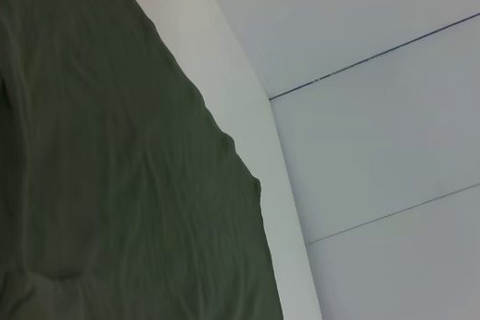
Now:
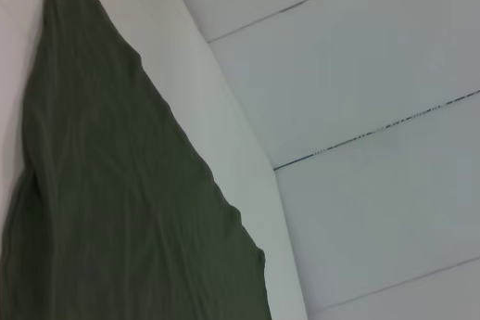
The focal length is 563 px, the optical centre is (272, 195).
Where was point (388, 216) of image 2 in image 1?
[387, 145]
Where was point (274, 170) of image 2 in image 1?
[270, 100]
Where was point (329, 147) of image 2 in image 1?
[326, 75]
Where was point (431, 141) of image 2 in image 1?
[432, 66]
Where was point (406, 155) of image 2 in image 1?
[406, 81]
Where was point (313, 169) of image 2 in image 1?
[310, 98]
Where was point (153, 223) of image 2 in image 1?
[139, 145]
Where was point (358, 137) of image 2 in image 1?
[356, 64]
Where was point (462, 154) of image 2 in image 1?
[464, 79]
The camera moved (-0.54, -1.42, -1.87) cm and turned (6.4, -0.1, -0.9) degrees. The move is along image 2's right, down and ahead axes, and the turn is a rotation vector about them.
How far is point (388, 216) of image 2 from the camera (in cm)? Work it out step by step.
Match in image 1: (387, 145)
Lens distortion: small
With the camera's turn undone = (387, 145) rotated by (-6.4, 0.1, 0.9) degrees = (388, 210)
Parallax in y = 210 - 216 = -6 px, too small to triangulate
Depth by eye ≈ 117.0 cm
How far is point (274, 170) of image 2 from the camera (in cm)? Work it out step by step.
Match in image 1: (270, 100)
Lens distortion: small
With the camera's turn undone = (270, 100) rotated by (-6.4, 0.1, 0.9) degrees = (272, 164)
Parallax in y = 164 - 170 = -6 px, too small to triangulate
Depth by eye ≈ 134.9 cm
